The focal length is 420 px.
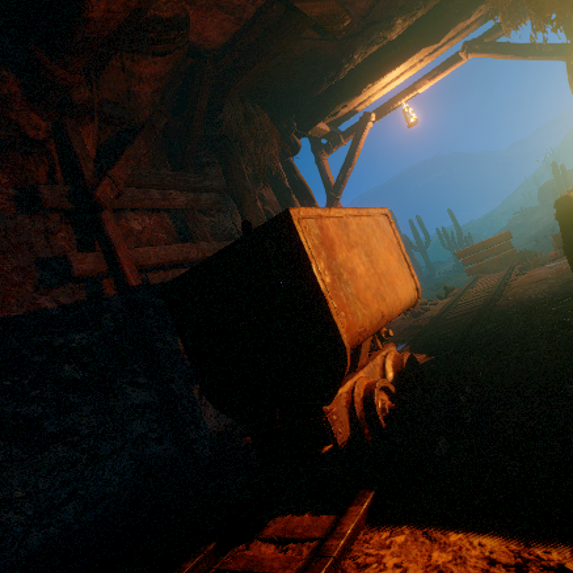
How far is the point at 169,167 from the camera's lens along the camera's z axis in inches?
233

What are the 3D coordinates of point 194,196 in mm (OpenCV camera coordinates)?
(-1238, -1172, 5607)

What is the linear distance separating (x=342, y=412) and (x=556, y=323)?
95.3 inches

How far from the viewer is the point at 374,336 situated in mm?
3083

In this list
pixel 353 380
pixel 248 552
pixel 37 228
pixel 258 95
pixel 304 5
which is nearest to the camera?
pixel 248 552

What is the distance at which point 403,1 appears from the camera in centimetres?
622

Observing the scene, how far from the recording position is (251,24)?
5.15m

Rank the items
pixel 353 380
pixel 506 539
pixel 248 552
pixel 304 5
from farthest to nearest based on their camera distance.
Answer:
pixel 304 5
pixel 353 380
pixel 248 552
pixel 506 539

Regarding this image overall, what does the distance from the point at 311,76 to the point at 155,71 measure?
292cm

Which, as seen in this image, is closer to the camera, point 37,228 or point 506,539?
point 506,539

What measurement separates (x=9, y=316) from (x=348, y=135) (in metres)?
8.43

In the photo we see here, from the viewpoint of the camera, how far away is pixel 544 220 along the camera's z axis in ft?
102

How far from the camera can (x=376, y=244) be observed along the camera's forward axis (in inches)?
111

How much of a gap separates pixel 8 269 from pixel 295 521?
334cm

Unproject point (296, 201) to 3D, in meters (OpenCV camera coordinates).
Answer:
(0.15, -1.55, 8.13)

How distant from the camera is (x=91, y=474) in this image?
148 inches

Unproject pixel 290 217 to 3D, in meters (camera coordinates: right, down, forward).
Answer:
(0.01, -0.31, 2.00)

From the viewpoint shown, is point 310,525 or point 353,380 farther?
point 353,380

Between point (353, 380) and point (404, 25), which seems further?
point (404, 25)

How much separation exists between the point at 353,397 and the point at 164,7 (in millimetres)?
4247

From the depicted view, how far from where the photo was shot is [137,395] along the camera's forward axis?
15.2 ft

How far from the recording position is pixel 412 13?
6616 millimetres

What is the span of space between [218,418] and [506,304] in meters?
4.02
